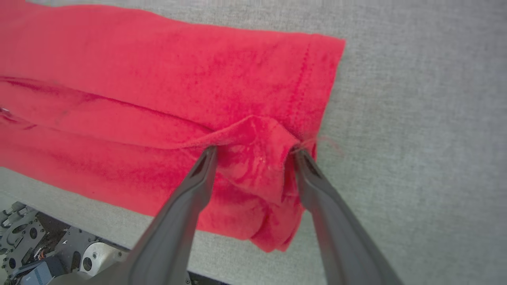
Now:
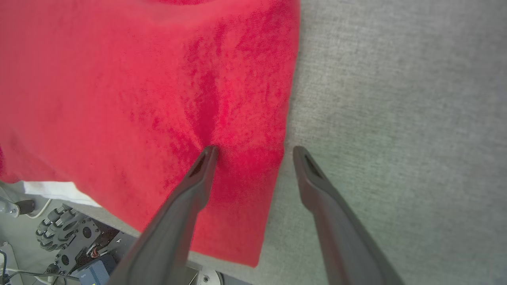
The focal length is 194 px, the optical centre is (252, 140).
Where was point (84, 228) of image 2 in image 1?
[31, 229]
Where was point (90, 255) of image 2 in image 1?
[37, 258]
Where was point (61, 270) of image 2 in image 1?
[8, 274]
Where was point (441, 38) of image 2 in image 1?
[203, 13]
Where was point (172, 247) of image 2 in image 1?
on the gripper
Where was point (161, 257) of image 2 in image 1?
on the gripper
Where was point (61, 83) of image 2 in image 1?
out of view
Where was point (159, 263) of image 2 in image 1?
on the gripper
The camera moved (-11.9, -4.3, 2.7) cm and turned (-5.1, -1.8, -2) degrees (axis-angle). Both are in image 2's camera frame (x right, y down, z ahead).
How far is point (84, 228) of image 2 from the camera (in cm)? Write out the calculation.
In image 1: (31, 229)
Lens distortion: too large to triangulate
Depth by eye ≈ 39.1 cm
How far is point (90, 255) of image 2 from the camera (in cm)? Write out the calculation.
In image 1: (37, 258)
Lens distortion: too large to triangulate
Depth by eye ≈ 40.5 cm
